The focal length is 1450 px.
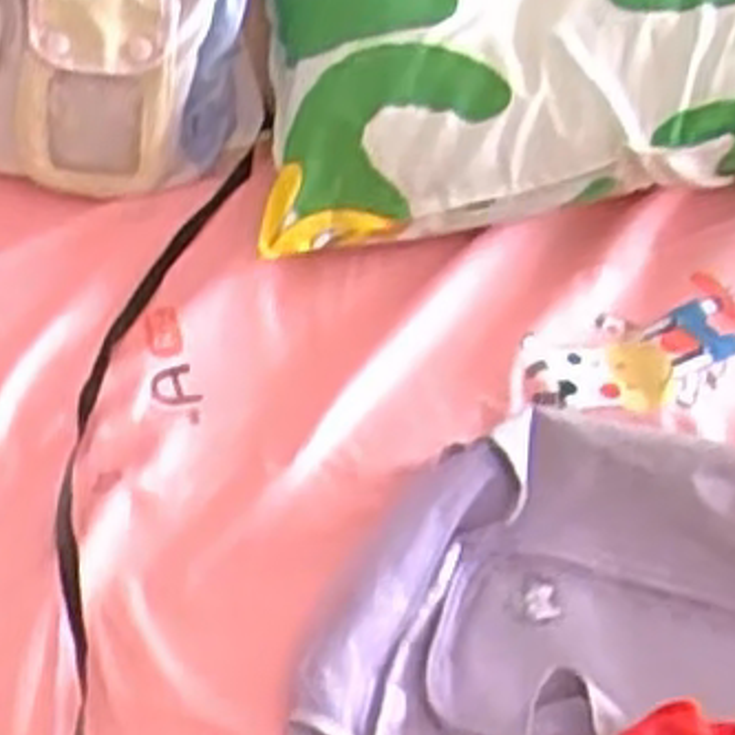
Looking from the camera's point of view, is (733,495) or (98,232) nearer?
(733,495)

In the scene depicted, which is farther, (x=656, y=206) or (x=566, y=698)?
(x=656, y=206)

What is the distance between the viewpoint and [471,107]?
941 mm

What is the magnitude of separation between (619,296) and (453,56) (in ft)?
0.62

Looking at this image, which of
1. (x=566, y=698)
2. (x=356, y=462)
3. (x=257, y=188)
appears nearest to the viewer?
(x=566, y=698)

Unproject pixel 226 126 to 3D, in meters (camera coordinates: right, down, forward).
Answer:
(-0.100, -0.169, 1.031)

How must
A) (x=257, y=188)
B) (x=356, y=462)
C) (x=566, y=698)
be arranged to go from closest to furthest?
(x=566, y=698) → (x=356, y=462) → (x=257, y=188)

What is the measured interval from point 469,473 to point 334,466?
10.1cm

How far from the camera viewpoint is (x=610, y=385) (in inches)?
36.38

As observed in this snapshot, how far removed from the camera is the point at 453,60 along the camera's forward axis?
941mm

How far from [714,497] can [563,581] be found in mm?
99

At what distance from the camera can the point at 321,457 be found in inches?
36.00

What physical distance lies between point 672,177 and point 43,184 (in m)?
0.43

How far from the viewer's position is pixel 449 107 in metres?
0.94

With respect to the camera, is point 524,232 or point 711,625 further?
point 524,232

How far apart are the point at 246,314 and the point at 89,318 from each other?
109 mm

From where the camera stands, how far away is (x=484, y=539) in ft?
2.84

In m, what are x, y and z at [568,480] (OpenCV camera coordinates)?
(0.120, 0.068, 0.868)

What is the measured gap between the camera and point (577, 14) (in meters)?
0.96

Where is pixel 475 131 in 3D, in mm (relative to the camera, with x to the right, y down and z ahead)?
(69, -151, 942)

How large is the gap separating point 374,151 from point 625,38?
175mm

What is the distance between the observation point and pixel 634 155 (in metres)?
0.93

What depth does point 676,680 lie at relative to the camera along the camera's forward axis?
0.83m
